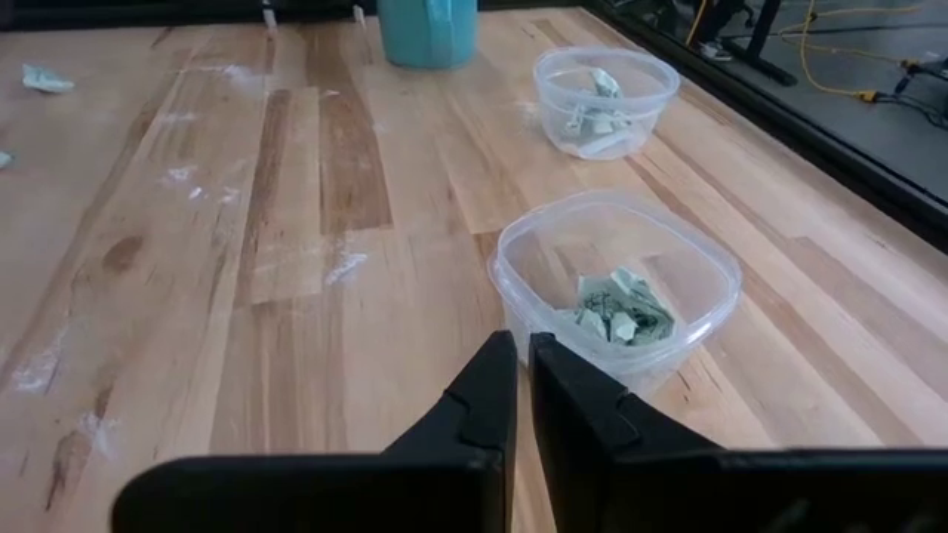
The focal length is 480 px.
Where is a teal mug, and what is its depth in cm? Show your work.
Position in the image: (430, 27)
Edge pixels: (382, 34), (476, 34)
Size in pixels = 476 - 382 = 94 px
Physical size ~ 9.4 cm
Depth = focal length * physical size / size in pixels = 480 * 9.4 / 94 = 48.0 cm
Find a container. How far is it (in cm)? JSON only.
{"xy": [600, 231], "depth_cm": 29.7}
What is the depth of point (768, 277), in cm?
26.9
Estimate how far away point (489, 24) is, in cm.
61.0
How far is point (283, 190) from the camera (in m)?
0.323
